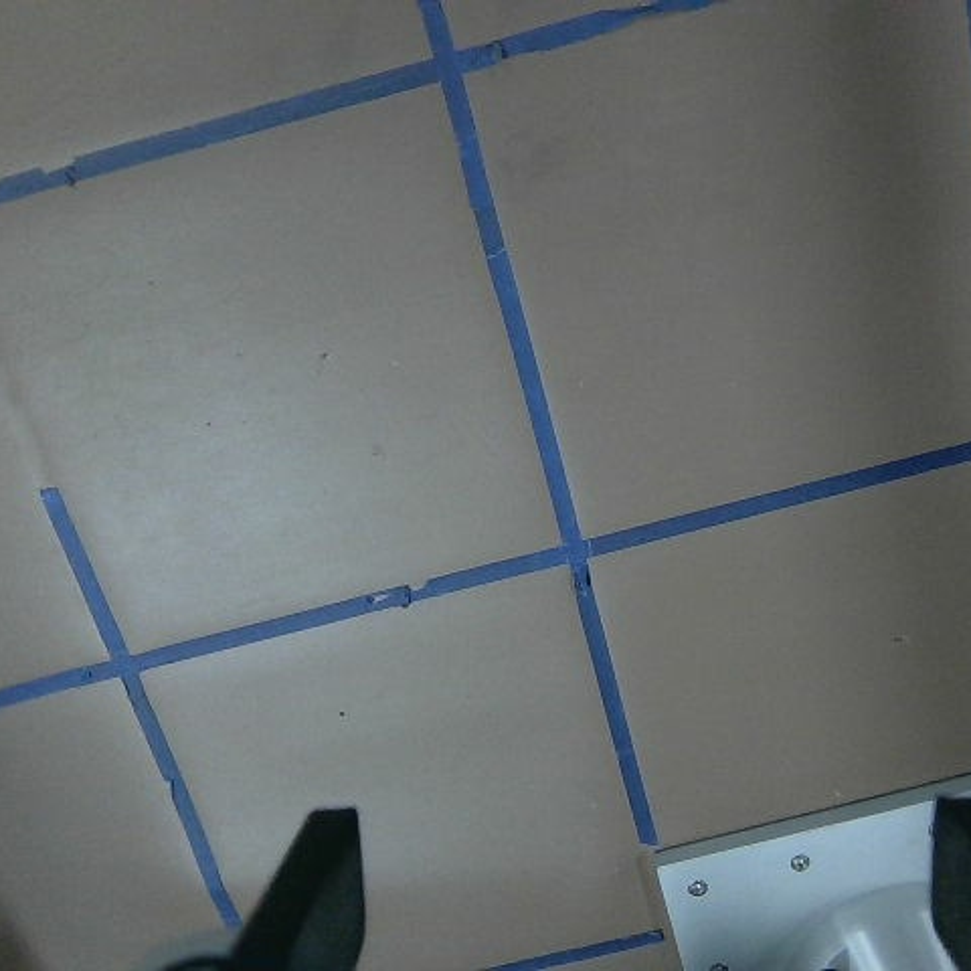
**How would you describe where the white mounting plate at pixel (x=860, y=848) is, relative to the fingers, on all three gripper axes?
Options: 6.0in to the right, 7.5in down, 14.1in forward | 6.0in to the left, 7.5in up, 14.1in forward | 6.0in to the right, 7.5in up, 14.1in forward | 6.0in to the left, 7.5in down, 14.1in forward**
6.0in to the right, 7.5in down, 14.1in forward

